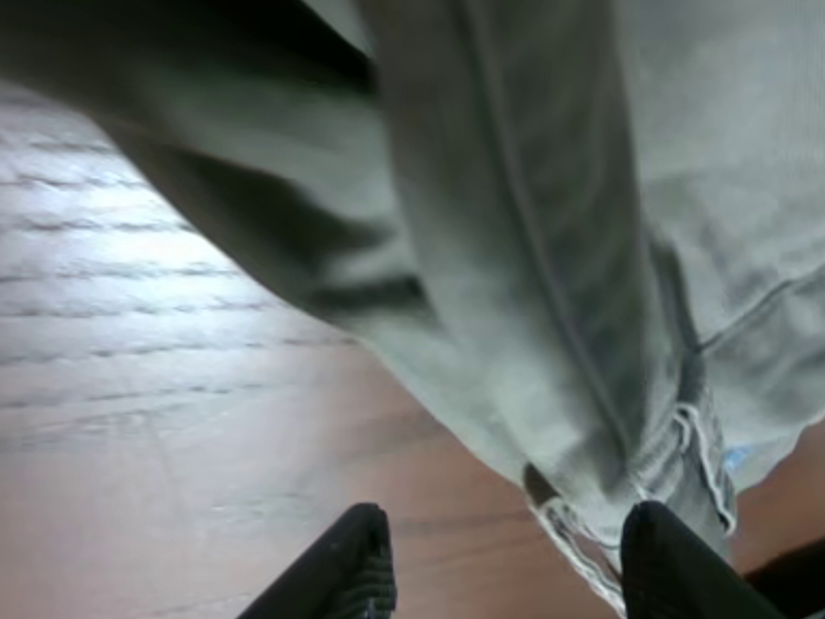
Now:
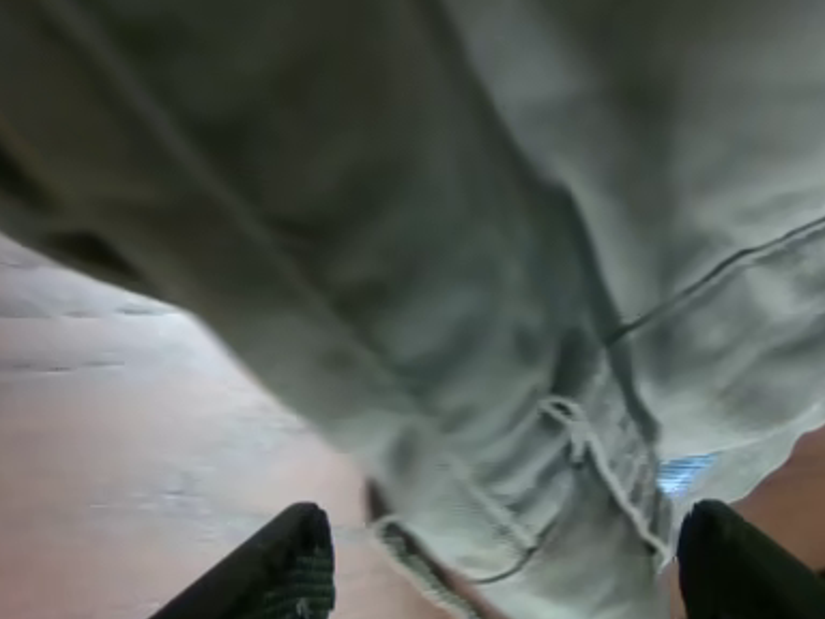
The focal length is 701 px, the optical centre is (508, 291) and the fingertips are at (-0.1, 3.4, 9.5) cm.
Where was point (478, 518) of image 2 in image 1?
[629, 497]
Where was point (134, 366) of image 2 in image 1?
[272, 386]
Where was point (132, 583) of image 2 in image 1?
[234, 578]
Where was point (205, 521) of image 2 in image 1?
[306, 519]
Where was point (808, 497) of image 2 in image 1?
[795, 482]
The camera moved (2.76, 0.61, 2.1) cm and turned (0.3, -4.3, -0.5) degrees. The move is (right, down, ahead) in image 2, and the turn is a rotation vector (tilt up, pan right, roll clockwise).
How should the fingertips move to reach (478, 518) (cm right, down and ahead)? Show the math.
Match in image 1: (629, 497)
Lens distortion: small
Without the rotation = (629, 497) rotated by (-0.3, 4.3, 0.5) degrees = (682, 506)
Parallax in x = 682 - 478 = 204 px
Pixels from centre = 682 - 508 = 174 px
Depth = (focal length * move right - pixels from centre * move ahead) / parallax = (701 * 2.76 - 174 * 2.1) / 204 = (1934.76 - 365.4) / 204 = 1569.36 / 204 = 7.7 cm
Right of the camera = (x - centre x) * depth / focal length = (478 - 508) * 7.7 / 701 = -0.3 cm
Down from the camera = (y - centre y) * depth / focal length = (518 - 291) * 7.7 / 701 = 2.5 cm
Offset = (right, down, depth) - fingertips = (-0.3, 2.5, 7.7) - (-0.1, 3.4, 9.5) = (-0.2, -0.9, -1.8) cm
Between the fingers? maybe
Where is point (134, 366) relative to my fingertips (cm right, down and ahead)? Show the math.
Match in image 1: (272, 386)
Lens distortion: small
Without the rotation = (272, 386) rotated by (-0.3, 4.3, 0.5) degrees = (328, 386)
Parallax in x = 328 - 134 = 194 px
Pixels from centre = 328 - 508 = -180 px
Depth = (focal length * move right - pixels from centre * move ahead) / parallax = (701 * 2.76 - (-180) * 2.1) / 194 = (1934.76 - (-378)) / 194 = 2312.76 / 194 = 11.9 cm
Right of the camera = (x - centre x) * depth / focal length = (134 - 508) * 11.9 / 701 = -6.3 cm
Down from the camera = (y - centre y) * depth / focal length = (366 - 291) * 11.9 / 701 = 1.3 cm
Offset = (right, down, depth) - fingertips = (-6.3, 1.3, 11.9) - (-0.1, 3.4, 9.5) = (-6.2, -2.1, 2.4) cm
Between the fingers? no
